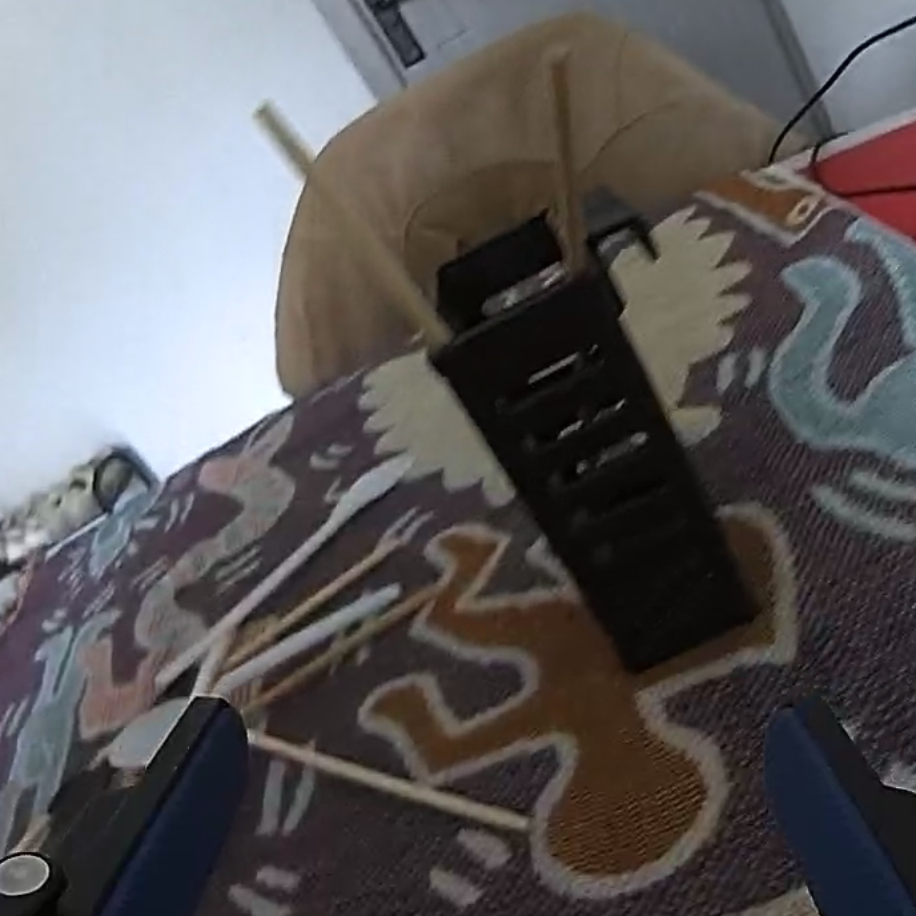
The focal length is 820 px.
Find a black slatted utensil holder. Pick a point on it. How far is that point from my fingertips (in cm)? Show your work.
Where the fingertips would meet: pixel (506, 721), depth ~ 12.9 cm
Black slatted utensil holder: pixel (541, 368), depth ~ 19.4 cm
Ahead = object depth - fingertip depth = 19.4 - 12.9 = 6.5 cm
Right of the fingertips ~ 0.9 cm
Down from the fingertips ~ -6.7 cm
Distance = sqrt(ahead**2 + right**2 + down**2) = sqrt(6.5**2 + 0.9**2 + (-6.7)**2) = 9.4 cm
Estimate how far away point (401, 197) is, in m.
0.771
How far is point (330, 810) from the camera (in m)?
0.265
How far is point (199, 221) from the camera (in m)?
1.693
